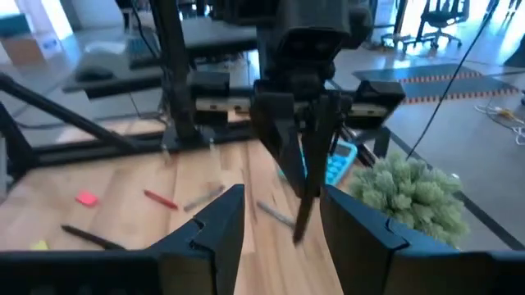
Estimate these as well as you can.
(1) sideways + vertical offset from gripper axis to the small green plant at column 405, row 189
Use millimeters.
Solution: 155 mm to the right, 95 mm down
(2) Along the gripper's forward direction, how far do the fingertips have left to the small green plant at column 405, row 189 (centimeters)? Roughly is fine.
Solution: 17 cm
